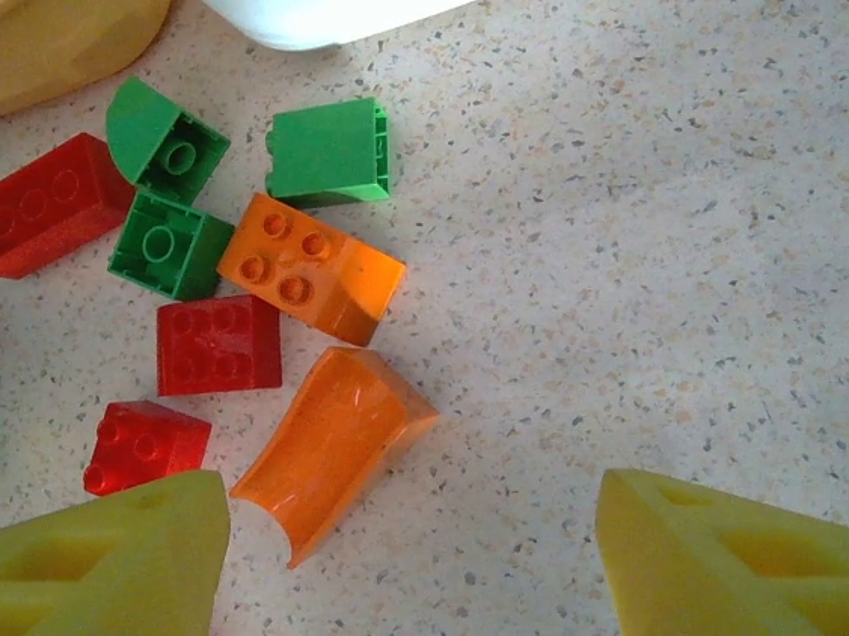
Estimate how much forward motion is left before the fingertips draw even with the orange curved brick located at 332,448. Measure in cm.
6.7 centimetres ahead.
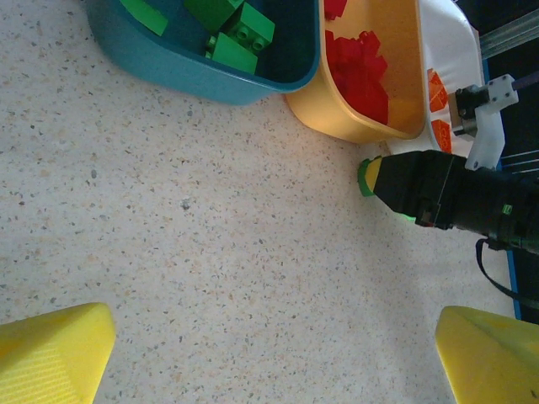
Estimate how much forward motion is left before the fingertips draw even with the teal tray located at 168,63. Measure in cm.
14.2 centimetres ahead.
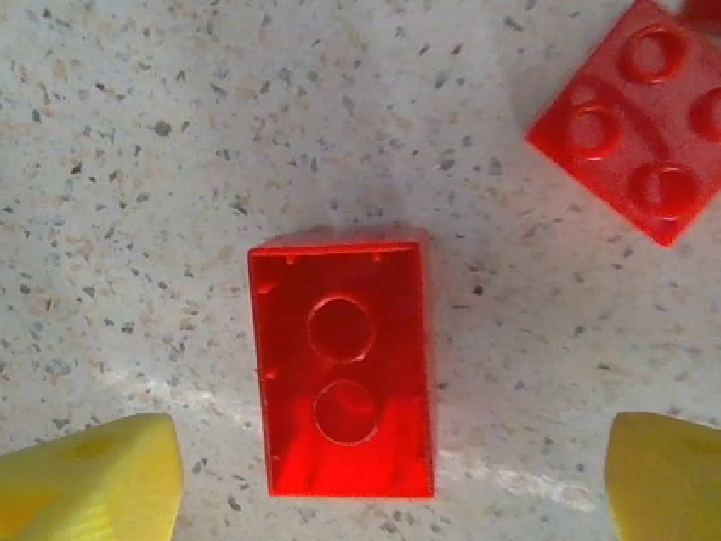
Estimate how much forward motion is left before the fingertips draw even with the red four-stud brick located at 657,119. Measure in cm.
3.7 centimetres ahead.
